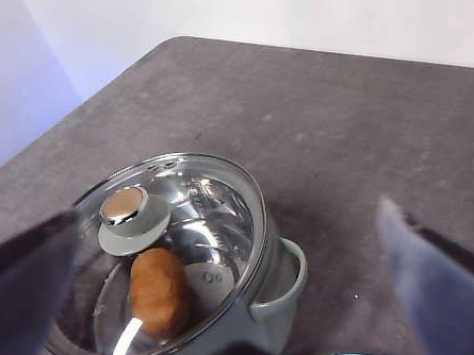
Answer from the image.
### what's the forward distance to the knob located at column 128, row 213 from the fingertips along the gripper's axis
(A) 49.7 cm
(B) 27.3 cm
B

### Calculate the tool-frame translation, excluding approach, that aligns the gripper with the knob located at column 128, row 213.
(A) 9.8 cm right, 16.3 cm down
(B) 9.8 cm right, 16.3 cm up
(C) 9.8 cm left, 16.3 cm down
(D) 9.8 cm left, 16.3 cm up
C

